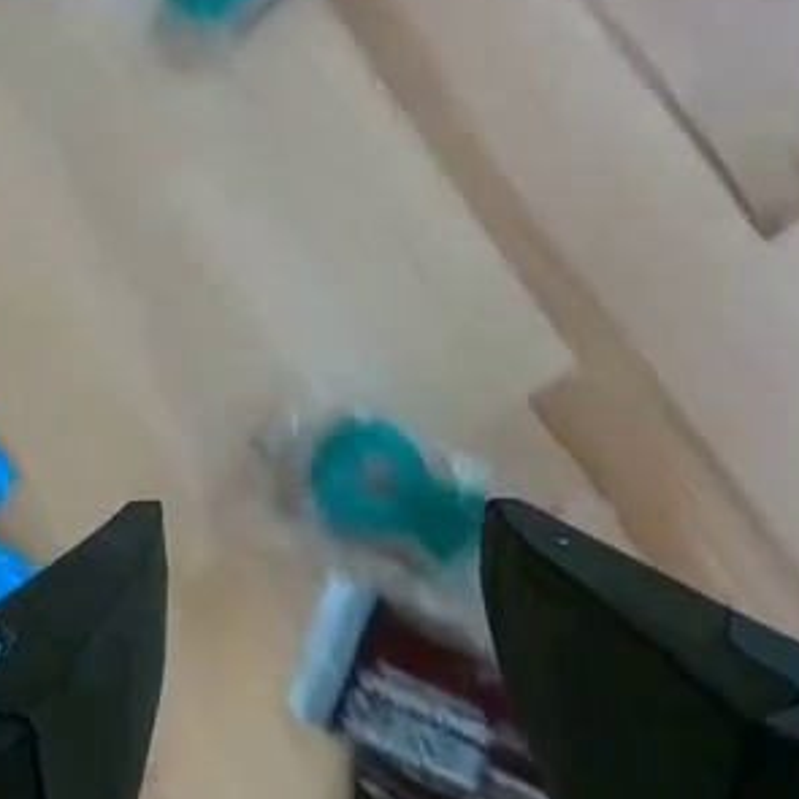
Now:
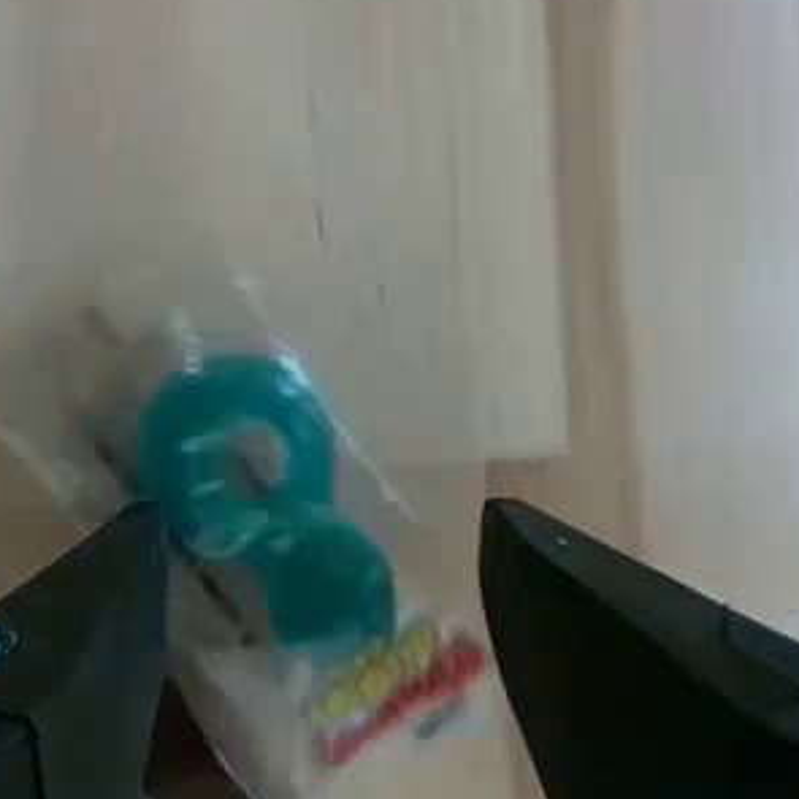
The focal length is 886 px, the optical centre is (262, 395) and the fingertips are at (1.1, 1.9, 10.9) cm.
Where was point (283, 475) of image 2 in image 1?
[395, 477]
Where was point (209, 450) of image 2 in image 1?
[350, 482]
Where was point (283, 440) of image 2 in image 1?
[386, 457]
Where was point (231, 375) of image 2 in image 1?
[337, 433]
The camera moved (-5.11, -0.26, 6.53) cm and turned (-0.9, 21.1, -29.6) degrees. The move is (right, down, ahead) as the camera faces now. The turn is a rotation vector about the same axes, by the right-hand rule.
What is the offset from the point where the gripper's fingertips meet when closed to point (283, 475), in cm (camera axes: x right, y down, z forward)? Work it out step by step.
Same point in image 1: (395, 477)
Lens distortion: small
With the camera's turn undone = (395, 477) rotated by (0.9, -21.1, 29.6) degrees = (23, 437)
Disparity in x = 23 - 283 = -260 px
Pixels from centre = 23 - 262 = -239 px
Depth = (focal length * move right - pixels from centre * move ahead) / disparity = (886 * (-5.11) - (-239) * 6.53) / (-260) = (-4527.46 - (-1560.67)) / (-260) = -2966.79 / (-260) = 11.4 cm
Right of the camera = (x - centre x) * depth / focal length = (283 - 262) * 11.4 / 886 = 0.3 cm
Down from the camera = (y - centre y) * depth / focal length = (475 - 395) * 11.4 / 886 = 1.0 cm
From the fingertips = (right, down, depth) - fingertips = (0.3, 1.0, 11.4) - (1.1, 1.9, 10.9) = (-0.8, -0.9, 0.5) cm
Between the fingers? maybe
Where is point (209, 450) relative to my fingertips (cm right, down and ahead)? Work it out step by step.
Same point in image 1: (350, 482)
Lens distortion: small
With the camera's turn undone = (350, 482) rotated by (0.9, -21.1, 29.6) degrees = (-22, 419)
Disparity in x = -22 - 209 = -231 px
Pixels from centre = -22 - 262 = -284 px
Depth = (focal length * move right - pixels from centre * move ahead) / disparity = (886 * (-5.11) - (-284) * 6.53) / (-231) = (-4527.46 - (-1854.52)) / (-231) = -2672.94 / (-231) = 11.6 cm
Right of the camera = (x - centre x) * depth / focal length = (209 - 262) * 11.6 / 886 = -0.7 cm
Down from the camera = (y - centre y) * depth / focal length = (450 - 395) * 11.6 / 886 = 0.7 cm
From the fingertips = (right, down, depth) - fingertips = (-0.7, 0.7, 11.6) - (1.1, 1.9, 10.9) = (-1.8, -1.2, 0.7) cm
Between the fingers? maybe
